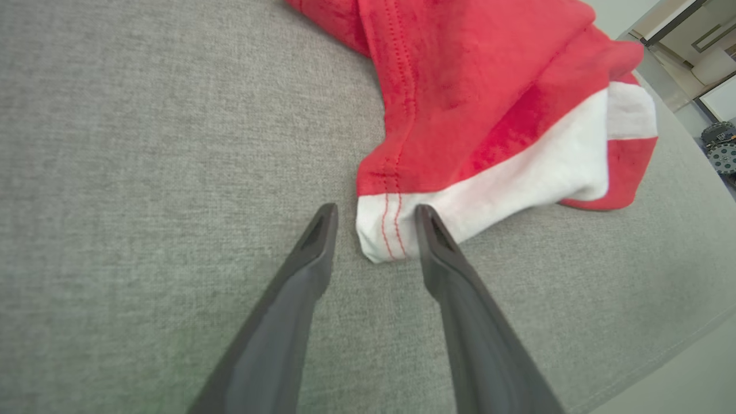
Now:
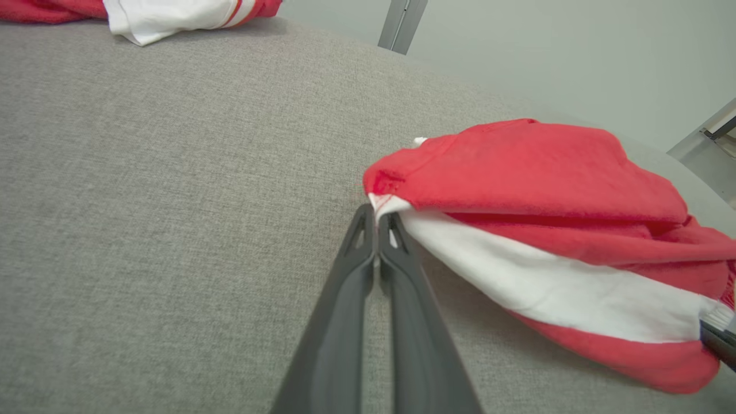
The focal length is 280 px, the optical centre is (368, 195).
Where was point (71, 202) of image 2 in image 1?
out of view
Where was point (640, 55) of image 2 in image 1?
out of view
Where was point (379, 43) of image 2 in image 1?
out of view
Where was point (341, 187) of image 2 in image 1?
[153, 22]
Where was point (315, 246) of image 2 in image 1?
[96, 96]
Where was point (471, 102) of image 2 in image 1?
out of view
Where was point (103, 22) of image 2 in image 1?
out of view
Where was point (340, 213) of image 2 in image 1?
[145, 54]
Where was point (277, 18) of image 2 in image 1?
out of view
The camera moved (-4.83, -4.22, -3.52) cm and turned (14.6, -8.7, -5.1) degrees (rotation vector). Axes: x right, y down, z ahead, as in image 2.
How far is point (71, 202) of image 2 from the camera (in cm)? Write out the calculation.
Match in image 1: out of view, so can't triangulate
Depth: about 12.4 cm
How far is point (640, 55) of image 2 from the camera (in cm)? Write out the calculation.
Match in image 1: out of view, so can't triangulate
Depth: about 66.3 cm
